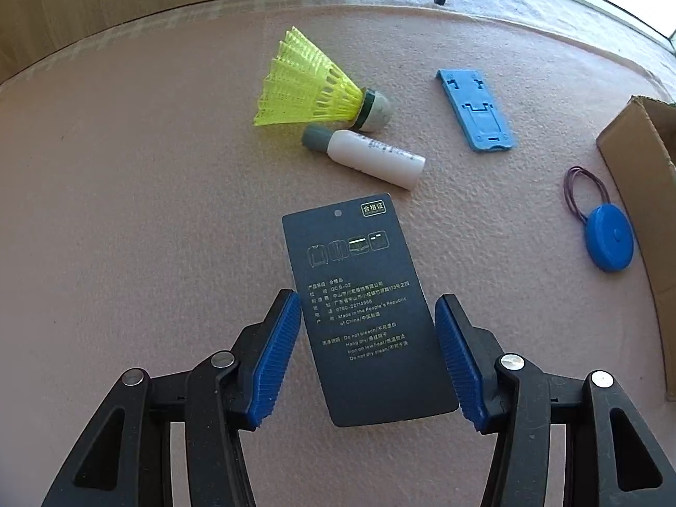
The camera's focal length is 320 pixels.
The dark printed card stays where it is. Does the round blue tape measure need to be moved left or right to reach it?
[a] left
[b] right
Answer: a
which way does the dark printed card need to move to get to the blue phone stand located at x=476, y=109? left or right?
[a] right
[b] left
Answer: a
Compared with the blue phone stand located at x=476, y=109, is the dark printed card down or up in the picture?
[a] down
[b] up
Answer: a
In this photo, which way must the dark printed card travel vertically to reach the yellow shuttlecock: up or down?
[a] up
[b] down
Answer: a
